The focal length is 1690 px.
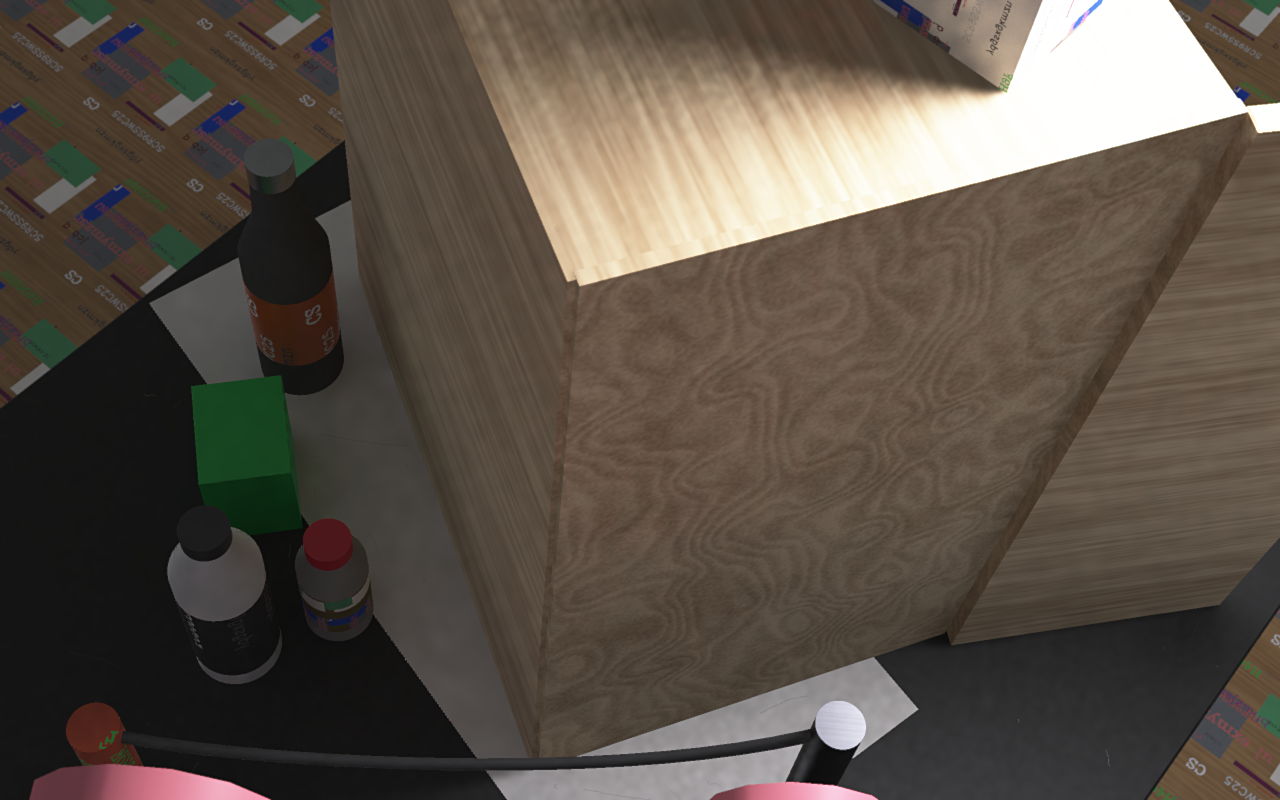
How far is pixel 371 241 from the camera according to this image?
1.146m

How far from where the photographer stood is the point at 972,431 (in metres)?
0.881

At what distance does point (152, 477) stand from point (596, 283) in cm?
64.1

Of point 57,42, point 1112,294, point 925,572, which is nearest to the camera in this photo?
point 1112,294

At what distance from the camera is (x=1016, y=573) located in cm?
106.5

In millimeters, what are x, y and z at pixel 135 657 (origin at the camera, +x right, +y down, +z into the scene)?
(-331, 169, 1107)

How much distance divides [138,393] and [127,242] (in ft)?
4.137

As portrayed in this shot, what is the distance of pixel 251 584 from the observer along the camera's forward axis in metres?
1.010

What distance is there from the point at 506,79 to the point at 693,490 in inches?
9.24

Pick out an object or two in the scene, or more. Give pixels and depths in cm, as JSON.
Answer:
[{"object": "block", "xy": [247, 454], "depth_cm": 110.0}]

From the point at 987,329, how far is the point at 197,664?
592 millimetres

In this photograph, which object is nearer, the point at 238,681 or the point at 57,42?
the point at 238,681

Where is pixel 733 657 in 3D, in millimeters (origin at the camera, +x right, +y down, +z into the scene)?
(58, 159, 1044)

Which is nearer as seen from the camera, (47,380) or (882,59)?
(882,59)

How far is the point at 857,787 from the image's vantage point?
1.101 meters

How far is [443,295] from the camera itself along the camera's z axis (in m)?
0.915

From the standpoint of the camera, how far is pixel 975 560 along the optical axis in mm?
1057

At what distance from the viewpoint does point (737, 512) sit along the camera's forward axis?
0.859m
